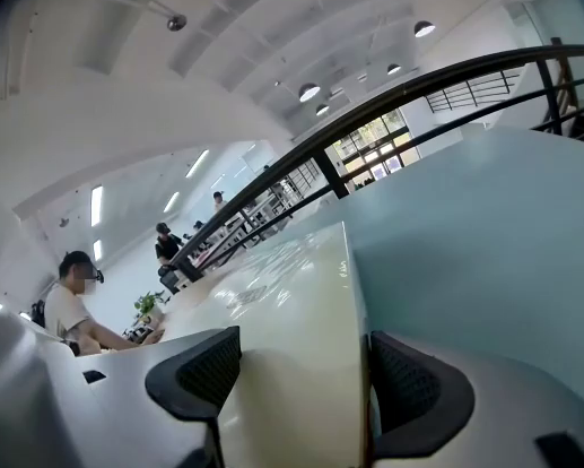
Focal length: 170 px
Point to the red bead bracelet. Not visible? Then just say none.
none
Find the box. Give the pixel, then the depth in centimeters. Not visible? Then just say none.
column 289, row 352, 8.3 centimeters
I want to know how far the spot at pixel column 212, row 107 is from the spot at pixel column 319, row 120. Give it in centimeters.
385.3 centimeters
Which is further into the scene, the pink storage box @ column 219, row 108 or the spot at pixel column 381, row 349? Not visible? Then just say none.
none
